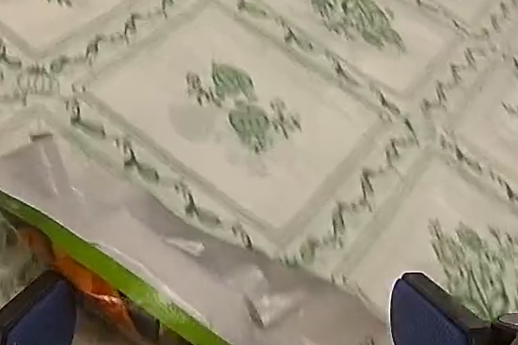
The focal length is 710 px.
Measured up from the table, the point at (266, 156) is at 0 centimetres.
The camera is 15 centimetres above the table.
